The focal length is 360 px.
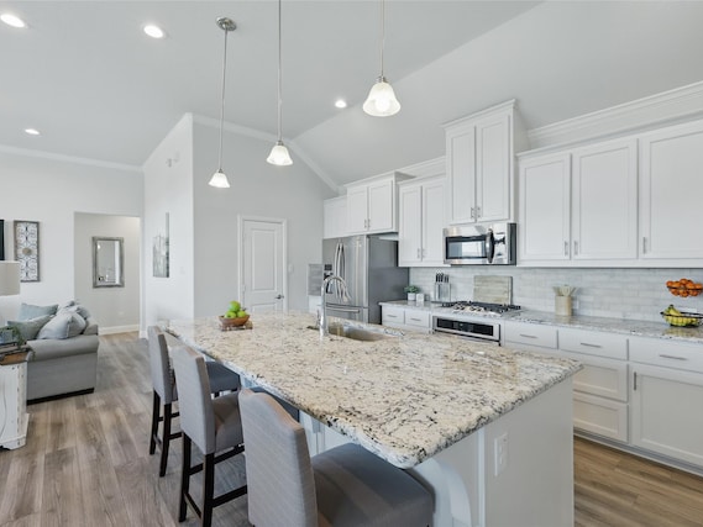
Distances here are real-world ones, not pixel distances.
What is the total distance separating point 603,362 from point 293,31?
3.48 metres

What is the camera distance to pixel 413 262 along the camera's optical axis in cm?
446

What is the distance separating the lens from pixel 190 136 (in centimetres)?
456

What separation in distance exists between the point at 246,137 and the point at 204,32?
2078 millimetres

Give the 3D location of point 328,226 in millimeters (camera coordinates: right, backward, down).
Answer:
(-366, -5797, -591)

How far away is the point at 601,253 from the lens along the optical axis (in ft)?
9.39

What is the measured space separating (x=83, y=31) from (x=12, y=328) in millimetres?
2607

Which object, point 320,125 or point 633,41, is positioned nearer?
point 633,41

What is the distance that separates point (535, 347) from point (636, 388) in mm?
705

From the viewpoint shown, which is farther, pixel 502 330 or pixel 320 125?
pixel 320 125

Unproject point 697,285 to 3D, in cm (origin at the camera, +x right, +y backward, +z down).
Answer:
(251, -254, 16)

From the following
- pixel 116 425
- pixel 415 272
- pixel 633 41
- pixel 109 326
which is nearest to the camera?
pixel 633 41

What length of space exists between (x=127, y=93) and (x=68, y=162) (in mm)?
3167

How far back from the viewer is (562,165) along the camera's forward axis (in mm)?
3078

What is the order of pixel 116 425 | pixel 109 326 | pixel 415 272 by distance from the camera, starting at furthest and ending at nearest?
1. pixel 109 326
2. pixel 415 272
3. pixel 116 425

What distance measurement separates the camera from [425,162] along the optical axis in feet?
15.1

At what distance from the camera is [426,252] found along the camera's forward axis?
4288mm

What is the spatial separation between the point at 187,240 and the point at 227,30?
2.63 m

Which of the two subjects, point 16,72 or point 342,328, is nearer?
point 342,328

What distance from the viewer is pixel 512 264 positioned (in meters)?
3.43

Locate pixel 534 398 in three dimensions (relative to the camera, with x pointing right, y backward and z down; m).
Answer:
(0.68, -1.31, 0.50)

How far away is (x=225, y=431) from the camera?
174 cm

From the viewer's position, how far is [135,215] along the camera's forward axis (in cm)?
679
